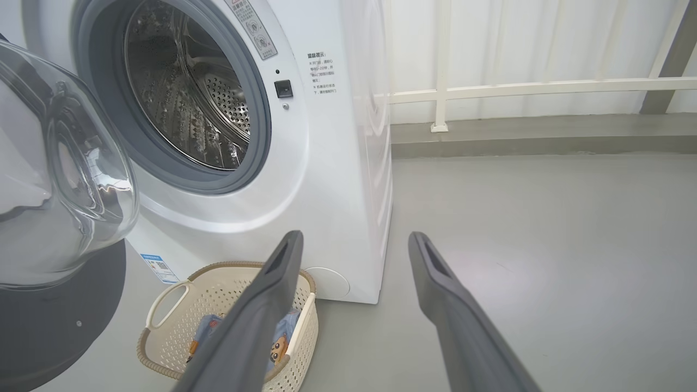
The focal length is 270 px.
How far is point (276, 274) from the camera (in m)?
0.082
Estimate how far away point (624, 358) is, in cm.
43.9
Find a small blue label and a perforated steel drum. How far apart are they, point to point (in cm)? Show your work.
Small blue label: pixel (158, 266), depth ≈ 67.2 cm
Perforated steel drum: pixel (184, 98), depth ≈ 71.8 cm
Offset in the image plane ≈ 44.9 cm
Depth offset = 71.8 - 67.2 = 4.6 cm
Total distance = √(offset in the image plane² + depth offset²) = √(44.9² + 4.6²) = 45.1 cm
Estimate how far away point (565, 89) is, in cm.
100.6
